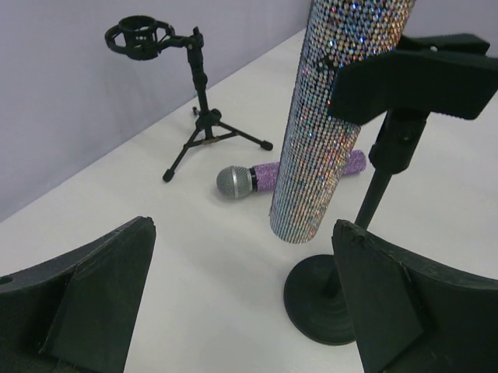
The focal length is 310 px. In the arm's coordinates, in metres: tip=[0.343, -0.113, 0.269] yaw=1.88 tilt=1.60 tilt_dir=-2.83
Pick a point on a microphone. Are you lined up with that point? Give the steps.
Microphone: pixel (236, 180)
Spot straight below the gripper: (261, 353)
Offset right in the image ≈ -0.030 m
Offset up in the image ≈ 0.219 m
Image right, in the arm's axes = (cos(yaw), sin(yaw)) = (cos(1.88), sin(1.88)) = (-0.304, 0.953)
Image up, in the arm's axes = (-sin(yaw), cos(yaw)) = (-0.953, -0.304)
Move = offset right * image right + offset up * image up = -0.030 * (-0.304, 0.953) + 0.219 * (-0.953, -0.304) = (-0.200, -0.095) m
Goal = tip + move = (0.343, -0.113) + (-0.200, -0.095) = (0.143, -0.208) m
Length of the move = sqrt((-0.200)^2 + (-0.095)^2) = 0.221 m
Lined up (within 0.02 m)? 0.221 >= 0.02, so no
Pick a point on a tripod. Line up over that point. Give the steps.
Tripod: pixel (144, 46)
Spot straight below the gripper: (261, 353)
Offset right in the image ≈ -0.142 m
Offset up in the image ≈ 0.333 m
Image right, in the arm's axes = (cos(yaw), sin(yaw)) = (cos(1.88), sin(1.88)) = (-0.304, 0.953)
Image up, in the arm's axes = (-sin(yaw), cos(yaw)) = (-0.953, -0.304)
Move = offset right * image right + offset up * image up = -0.142 * (-0.304, 0.953) + 0.333 * (-0.953, -0.304) = (-0.274, -0.237) m
Goal = tip + move = (0.343, -0.113) + (-0.274, -0.237) = (0.069, -0.350) m
Length of the move = sqrt((-0.274)^2 + (-0.237)^2) = 0.362 m
Lined up before moving (within 0.02 m)? 0.362 >= 0.02, so no
